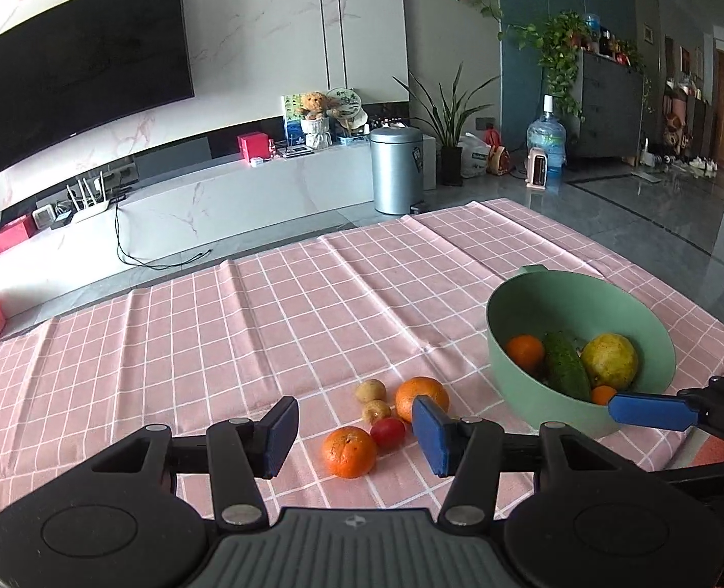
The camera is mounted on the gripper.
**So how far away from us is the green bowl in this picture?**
Roughly 27.8 cm

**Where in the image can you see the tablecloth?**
251,330

